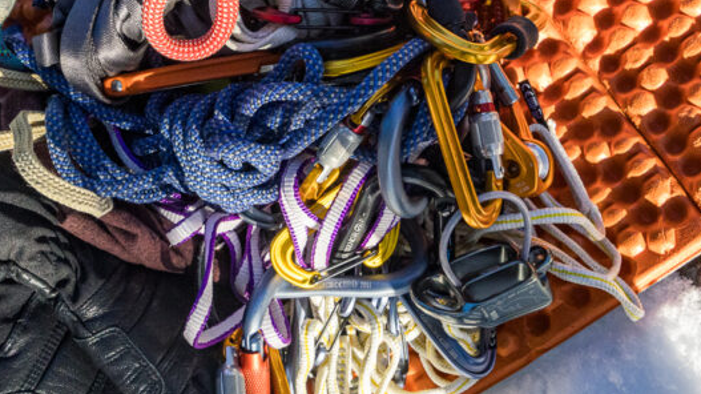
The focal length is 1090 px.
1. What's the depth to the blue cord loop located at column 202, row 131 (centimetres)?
It's about 57.0cm away.
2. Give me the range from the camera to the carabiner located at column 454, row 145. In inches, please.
Roughly 21.5in.
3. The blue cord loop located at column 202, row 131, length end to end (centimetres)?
Probably 20.5cm.
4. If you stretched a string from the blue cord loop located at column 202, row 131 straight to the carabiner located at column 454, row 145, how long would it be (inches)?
It comes to 5.1in.
